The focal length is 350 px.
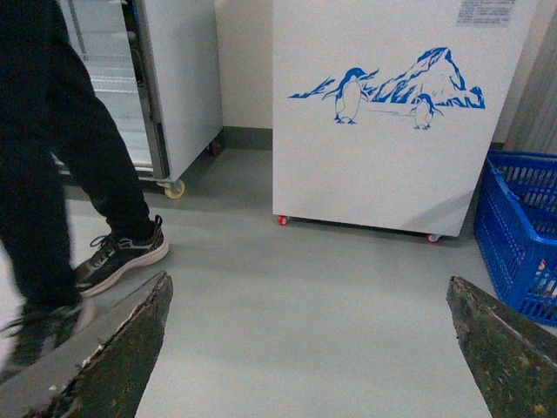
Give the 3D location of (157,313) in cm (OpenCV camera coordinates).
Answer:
(-3.1, 2.5, 8.9)

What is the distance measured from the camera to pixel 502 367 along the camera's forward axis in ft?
0.26

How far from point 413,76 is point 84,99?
0.73 meters

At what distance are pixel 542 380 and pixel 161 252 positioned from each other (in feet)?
3.23

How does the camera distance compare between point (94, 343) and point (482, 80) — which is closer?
point (94, 343)

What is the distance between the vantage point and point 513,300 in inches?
29.00

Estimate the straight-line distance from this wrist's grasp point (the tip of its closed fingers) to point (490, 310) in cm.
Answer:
4.6

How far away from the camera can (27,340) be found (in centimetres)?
71.9

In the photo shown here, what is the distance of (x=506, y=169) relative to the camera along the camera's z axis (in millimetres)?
928

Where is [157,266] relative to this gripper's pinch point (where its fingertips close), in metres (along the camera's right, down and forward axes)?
(-0.340, 0.122, 0.851)

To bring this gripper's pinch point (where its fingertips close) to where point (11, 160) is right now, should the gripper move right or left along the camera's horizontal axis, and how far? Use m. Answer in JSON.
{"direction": "left", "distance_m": 0.458}

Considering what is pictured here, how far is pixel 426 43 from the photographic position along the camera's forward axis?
72.7cm

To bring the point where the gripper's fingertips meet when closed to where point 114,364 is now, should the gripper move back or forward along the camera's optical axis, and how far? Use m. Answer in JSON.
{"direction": "back", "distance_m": 0.030}

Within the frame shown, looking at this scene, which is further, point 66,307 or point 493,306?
point 66,307

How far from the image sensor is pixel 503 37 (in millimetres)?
691

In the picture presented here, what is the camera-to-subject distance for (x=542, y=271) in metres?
0.70

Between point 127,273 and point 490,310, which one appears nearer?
point 490,310

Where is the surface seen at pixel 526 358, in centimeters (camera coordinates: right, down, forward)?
(5.2, 3.0, 7.2)

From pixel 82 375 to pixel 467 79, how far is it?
0.87 meters

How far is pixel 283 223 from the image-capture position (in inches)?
42.68

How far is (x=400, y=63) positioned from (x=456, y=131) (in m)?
0.21

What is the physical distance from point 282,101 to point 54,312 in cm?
71.5

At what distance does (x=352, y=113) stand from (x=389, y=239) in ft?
1.31

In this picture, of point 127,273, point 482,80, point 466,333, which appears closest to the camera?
point 466,333

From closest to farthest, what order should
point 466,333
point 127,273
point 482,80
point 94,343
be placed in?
point 94,343
point 466,333
point 482,80
point 127,273

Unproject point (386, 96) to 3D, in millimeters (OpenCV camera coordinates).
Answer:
(251, -273, 802)

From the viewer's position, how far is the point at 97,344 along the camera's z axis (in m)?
0.07
